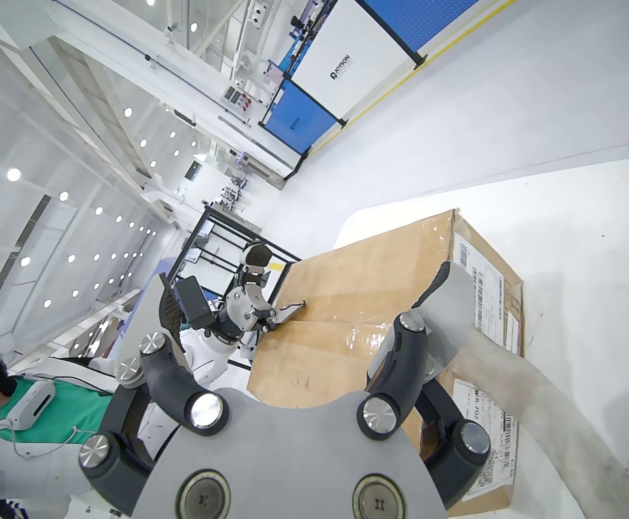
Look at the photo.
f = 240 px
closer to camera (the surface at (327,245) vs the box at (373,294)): the box at (373,294)
